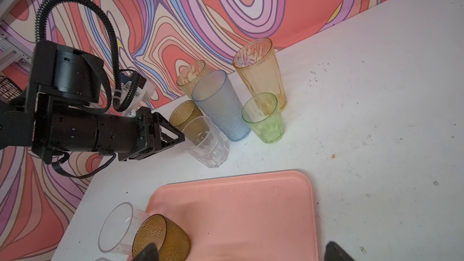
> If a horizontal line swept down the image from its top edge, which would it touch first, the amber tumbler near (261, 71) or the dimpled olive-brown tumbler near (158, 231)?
The amber tumbler.
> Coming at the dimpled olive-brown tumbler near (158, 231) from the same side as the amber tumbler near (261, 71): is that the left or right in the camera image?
Right.
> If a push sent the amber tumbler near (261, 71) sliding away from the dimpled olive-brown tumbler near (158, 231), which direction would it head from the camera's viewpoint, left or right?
Right.
